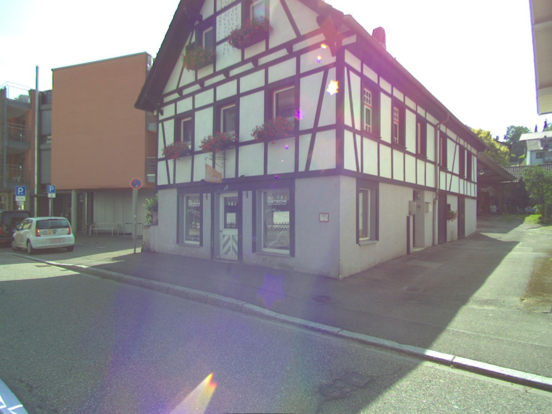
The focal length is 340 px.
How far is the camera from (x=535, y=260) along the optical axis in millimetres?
9973

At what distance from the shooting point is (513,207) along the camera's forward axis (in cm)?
4224

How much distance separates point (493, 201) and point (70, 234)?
42.1 meters

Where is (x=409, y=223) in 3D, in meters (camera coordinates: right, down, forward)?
(4.21, 0.49, 11.11)

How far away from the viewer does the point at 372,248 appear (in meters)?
9.05

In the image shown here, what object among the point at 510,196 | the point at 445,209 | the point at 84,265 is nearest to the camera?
the point at 84,265

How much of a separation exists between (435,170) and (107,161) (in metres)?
17.6

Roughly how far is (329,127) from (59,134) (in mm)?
20247

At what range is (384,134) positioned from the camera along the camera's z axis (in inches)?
379

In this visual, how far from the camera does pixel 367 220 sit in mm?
9503

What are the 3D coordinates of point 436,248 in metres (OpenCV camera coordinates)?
(5.74, 1.46, 12.63)

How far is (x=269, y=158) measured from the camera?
899cm

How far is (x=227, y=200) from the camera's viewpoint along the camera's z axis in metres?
11.1

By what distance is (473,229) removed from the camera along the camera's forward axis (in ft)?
63.2

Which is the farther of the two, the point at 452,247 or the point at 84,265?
the point at 452,247

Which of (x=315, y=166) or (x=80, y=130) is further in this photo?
(x=80, y=130)

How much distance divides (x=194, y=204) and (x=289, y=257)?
441 cm

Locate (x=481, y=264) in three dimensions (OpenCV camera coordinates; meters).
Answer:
(5.65, 1.53, 9.76)

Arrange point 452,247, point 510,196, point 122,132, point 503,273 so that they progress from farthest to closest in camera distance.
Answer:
point 510,196, point 122,132, point 452,247, point 503,273

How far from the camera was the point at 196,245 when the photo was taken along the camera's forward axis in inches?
443

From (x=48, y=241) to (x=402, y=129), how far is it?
45.3ft

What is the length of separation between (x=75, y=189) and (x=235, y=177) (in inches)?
618

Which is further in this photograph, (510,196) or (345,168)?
(510,196)
